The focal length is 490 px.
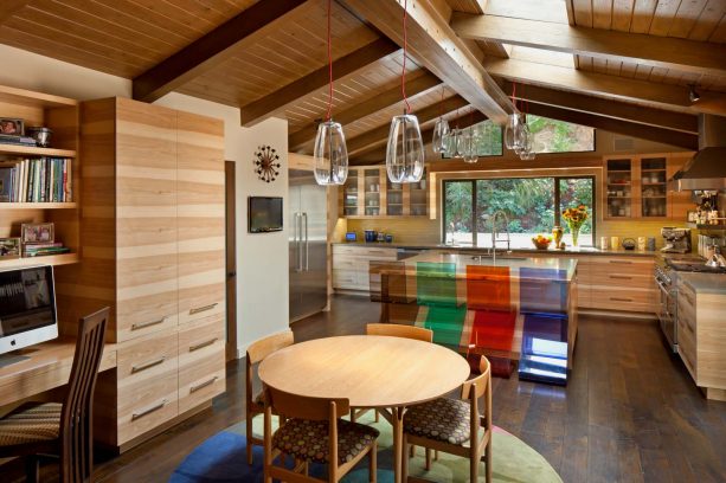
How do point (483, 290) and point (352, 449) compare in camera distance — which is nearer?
point (352, 449)

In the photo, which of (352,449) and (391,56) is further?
(391,56)

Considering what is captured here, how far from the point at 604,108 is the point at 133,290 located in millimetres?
5736

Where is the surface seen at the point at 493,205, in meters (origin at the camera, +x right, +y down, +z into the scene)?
(2.23, -0.62, 8.36)

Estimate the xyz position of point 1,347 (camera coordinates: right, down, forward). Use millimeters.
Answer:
(-1959, 575, 2650)

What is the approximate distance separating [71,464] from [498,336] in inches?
145

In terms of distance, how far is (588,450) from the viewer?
315cm

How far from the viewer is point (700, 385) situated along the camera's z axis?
3939 millimetres

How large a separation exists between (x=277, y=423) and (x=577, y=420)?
2.20 metres

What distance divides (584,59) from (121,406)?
461 cm

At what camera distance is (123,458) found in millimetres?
3090

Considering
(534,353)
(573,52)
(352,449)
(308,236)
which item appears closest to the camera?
(352,449)

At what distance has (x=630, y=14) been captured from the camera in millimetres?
3076

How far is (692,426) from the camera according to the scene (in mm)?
3473

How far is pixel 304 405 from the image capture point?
2.09 m

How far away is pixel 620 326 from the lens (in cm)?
647

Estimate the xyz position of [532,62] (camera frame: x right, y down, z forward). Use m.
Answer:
(1.72, -1.82, 4.95)

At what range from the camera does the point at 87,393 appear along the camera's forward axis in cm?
262

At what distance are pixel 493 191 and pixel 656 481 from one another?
6028mm

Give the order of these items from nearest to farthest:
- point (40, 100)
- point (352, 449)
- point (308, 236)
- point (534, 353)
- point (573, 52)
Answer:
1. point (352, 449)
2. point (40, 100)
3. point (573, 52)
4. point (534, 353)
5. point (308, 236)

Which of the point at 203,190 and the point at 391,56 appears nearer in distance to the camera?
the point at 203,190

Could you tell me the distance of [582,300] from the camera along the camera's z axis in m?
7.09

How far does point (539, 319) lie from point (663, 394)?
1.14 m
